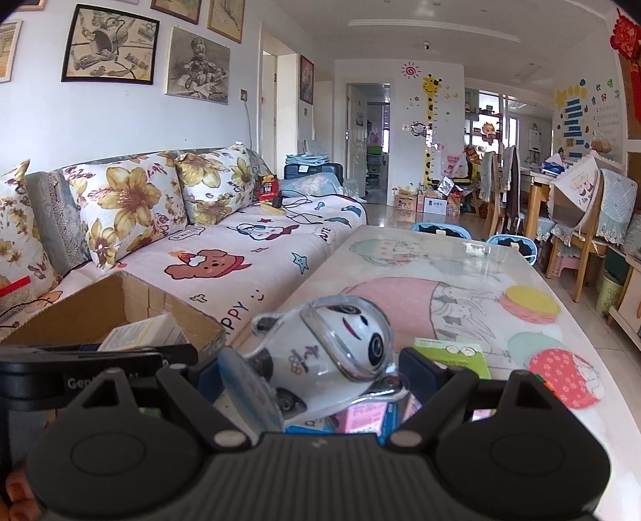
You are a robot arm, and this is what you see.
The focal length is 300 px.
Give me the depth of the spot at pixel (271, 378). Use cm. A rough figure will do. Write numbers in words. ten centimetres
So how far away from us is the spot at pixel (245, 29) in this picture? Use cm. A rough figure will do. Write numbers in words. one hundred forty-five centimetres
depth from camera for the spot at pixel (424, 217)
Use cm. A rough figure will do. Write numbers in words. three hundred forty-five centimetres
